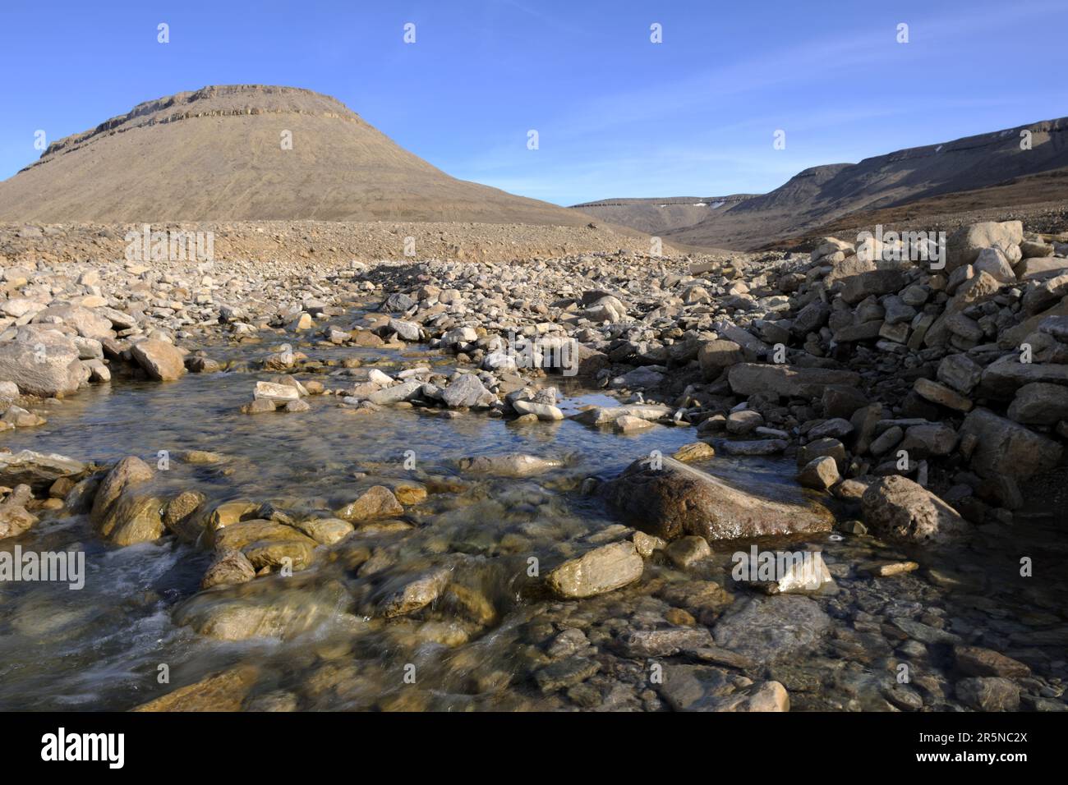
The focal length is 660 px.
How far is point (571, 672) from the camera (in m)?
3.469
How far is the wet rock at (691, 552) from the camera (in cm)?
483.2
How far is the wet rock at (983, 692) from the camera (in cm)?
322.9
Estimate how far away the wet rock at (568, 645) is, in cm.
373.4
